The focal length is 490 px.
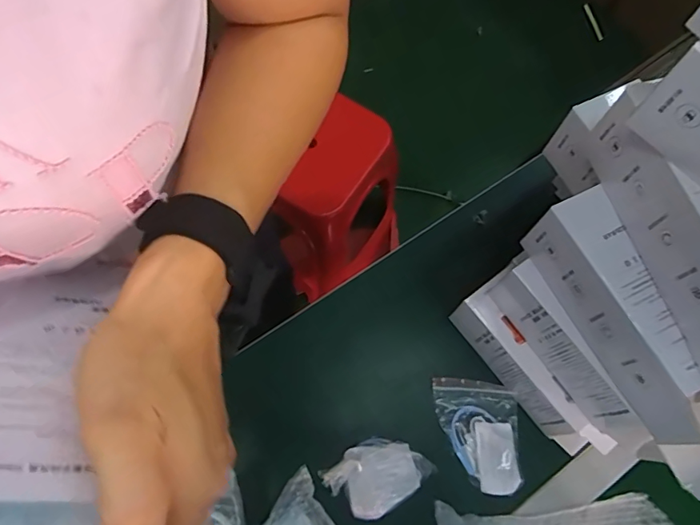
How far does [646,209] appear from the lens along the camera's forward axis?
350mm

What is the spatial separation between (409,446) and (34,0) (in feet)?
1.570

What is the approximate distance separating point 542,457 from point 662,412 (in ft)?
0.656

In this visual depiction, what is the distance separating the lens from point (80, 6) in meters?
0.145

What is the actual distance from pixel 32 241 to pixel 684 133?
13.82 inches

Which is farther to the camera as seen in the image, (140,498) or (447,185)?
(447,185)

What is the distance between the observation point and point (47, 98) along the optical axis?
0.495 ft

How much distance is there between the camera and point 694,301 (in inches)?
12.76

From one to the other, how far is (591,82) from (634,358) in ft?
5.877

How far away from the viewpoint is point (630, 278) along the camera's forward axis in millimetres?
365

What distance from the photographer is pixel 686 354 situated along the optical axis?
341 millimetres

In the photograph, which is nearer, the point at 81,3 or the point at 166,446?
the point at 81,3

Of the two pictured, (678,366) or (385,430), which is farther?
(385,430)

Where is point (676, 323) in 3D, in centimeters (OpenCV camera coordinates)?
(23.0, 4.3, 34.6)

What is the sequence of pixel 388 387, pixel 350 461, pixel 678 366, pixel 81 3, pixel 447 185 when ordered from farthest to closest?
pixel 447 185 → pixel 388 387 → pixel 350 461 → pixel 678 366 → pixel 81 3

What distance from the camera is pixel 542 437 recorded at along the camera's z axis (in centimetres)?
53.2

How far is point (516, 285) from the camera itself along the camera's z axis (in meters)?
0.498

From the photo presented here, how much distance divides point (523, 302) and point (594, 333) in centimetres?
9.6

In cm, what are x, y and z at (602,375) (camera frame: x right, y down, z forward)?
(21.1, 9.5, 41.0)

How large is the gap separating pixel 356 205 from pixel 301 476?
0.683 meters

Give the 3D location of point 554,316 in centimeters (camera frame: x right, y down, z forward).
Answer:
(18.2, 4.8, 43.4)

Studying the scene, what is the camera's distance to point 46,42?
0.143 metres

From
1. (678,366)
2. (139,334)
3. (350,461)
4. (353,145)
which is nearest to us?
(139,334)
